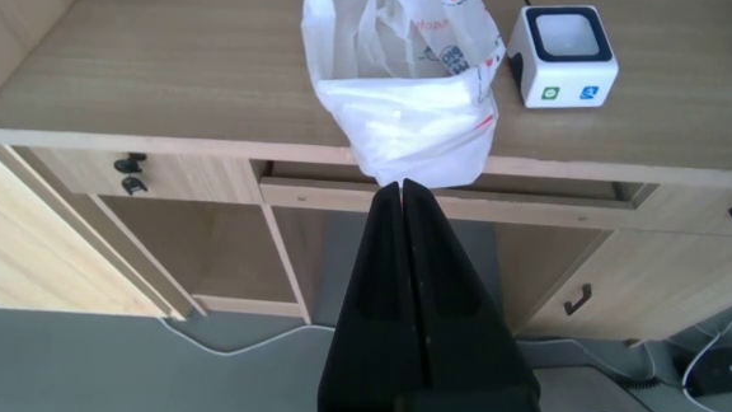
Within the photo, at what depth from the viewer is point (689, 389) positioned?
3.048ft

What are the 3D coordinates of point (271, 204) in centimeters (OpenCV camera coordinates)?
(-12.7, -0.2, 55.2)

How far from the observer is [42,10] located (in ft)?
1.74

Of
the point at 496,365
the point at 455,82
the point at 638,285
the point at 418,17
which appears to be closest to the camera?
the point at 496,365

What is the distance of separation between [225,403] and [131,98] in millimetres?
701

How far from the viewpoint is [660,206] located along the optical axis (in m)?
0.51

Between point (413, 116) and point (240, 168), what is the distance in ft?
0.77

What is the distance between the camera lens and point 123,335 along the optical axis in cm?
98.2

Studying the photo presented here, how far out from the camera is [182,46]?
53.2 cm

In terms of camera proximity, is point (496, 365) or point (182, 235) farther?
point (182, 235)

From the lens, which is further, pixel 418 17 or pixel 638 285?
pixel 638 285

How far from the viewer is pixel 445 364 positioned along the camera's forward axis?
0.221 feet

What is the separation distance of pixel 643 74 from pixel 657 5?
160 millimetres

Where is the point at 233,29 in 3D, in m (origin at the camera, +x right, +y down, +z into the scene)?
(-0.178, -0.235, 0.553)

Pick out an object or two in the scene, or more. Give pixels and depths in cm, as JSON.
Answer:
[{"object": "scanner", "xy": [567, 55], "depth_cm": 44.6}]

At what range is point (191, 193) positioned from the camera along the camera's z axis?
0.55 m

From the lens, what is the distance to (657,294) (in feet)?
2.34

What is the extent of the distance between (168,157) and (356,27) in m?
0.28
